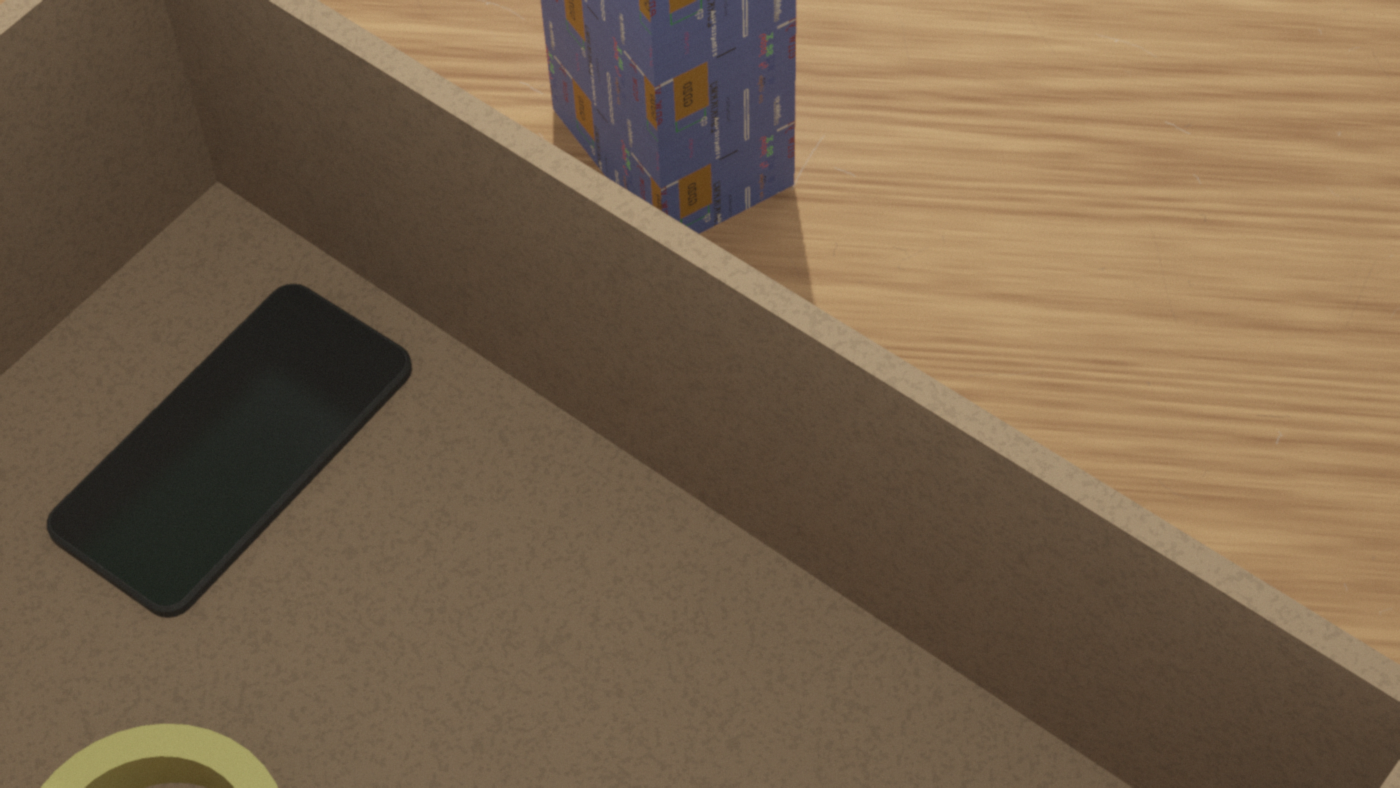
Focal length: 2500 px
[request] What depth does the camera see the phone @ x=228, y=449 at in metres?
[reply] 1.047
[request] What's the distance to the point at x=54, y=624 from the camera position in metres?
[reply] 1.013
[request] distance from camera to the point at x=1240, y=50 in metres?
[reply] 1.169
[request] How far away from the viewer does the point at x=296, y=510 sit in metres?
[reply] 1.040
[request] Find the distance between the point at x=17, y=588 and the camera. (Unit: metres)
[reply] 1.022
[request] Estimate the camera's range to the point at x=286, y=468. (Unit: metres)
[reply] 1.041
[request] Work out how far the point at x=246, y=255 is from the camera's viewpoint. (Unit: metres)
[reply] 1.113
